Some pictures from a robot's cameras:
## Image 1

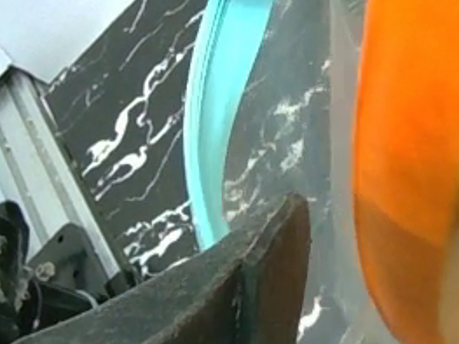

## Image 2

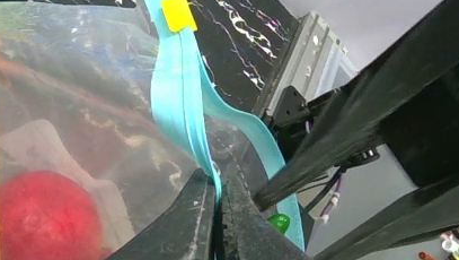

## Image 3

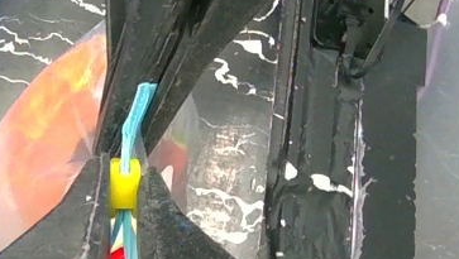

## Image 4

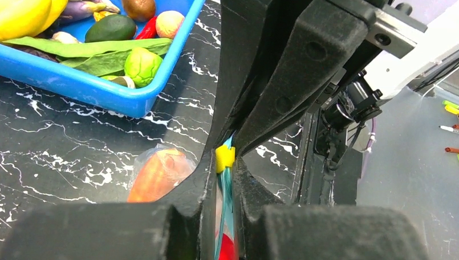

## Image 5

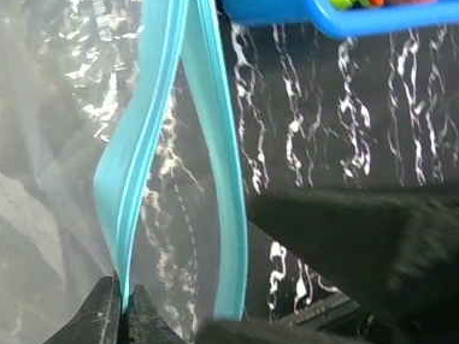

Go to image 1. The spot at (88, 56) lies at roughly 727mm from the camera.
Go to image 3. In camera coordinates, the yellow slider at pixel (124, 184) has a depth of 134mm.
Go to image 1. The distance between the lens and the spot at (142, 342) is 78mm.
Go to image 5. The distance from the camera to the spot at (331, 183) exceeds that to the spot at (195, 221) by 136mm.
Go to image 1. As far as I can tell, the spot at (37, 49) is 762mm from the camera.
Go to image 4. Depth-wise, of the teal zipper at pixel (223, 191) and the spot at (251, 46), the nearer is the spot at (251, 46).
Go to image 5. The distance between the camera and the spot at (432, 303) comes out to 202mm.
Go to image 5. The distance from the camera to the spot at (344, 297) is 628mm.
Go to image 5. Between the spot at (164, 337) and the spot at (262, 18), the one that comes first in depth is the spot at (164, 337).
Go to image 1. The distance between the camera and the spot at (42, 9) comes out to 746mm.
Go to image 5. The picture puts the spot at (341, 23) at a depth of 404mm.
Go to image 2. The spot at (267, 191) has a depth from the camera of 186mm.
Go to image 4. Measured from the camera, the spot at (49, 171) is 381mm away.
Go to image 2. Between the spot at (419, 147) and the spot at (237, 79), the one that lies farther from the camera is the spot at (237, 79).
